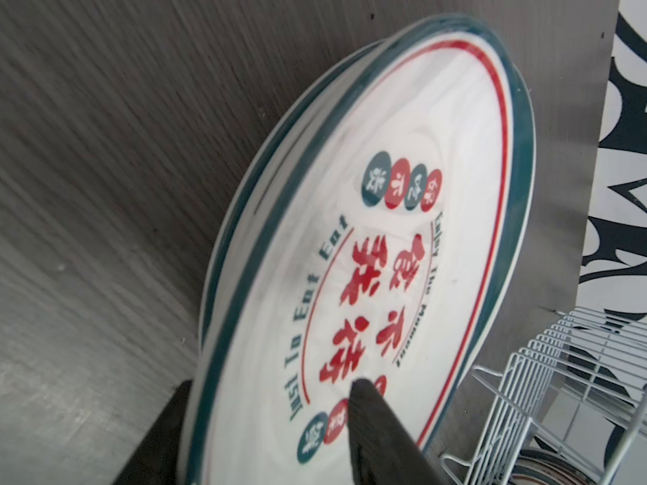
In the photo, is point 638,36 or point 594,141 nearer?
point 638,36

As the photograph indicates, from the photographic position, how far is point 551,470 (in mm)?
568

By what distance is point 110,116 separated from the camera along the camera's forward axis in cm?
9.1

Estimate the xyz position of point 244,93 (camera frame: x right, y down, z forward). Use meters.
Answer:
(-0.028, -0.050, 0.118)

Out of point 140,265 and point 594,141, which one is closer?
point 140,265

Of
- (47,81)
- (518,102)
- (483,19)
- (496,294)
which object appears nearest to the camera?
(47,81)

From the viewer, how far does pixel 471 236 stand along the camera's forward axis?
0.21m

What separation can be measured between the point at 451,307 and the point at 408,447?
0.15m

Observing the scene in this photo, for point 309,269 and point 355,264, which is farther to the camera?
point 355,264

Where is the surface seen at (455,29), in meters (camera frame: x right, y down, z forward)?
(0.042, -0.066, 0.117)

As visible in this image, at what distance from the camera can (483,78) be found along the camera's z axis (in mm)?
146

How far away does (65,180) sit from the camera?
0.09m

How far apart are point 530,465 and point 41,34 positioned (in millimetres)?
699

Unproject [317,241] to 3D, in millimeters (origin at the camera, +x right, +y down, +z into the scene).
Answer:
(-3, -1, 116)

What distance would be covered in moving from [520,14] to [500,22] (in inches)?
0.95

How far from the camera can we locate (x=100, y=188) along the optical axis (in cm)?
9.6

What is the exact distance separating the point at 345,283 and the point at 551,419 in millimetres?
984

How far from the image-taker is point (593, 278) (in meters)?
0.67

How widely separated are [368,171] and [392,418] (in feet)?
0.23

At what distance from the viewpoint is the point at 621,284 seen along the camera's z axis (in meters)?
0.65

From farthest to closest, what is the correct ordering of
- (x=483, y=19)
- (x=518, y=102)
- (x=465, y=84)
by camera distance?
(x=483, y=19) → (x=518, y=102) → (x=465, y=84)

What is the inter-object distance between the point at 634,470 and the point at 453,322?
91.0cm

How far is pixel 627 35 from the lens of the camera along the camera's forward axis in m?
0.38
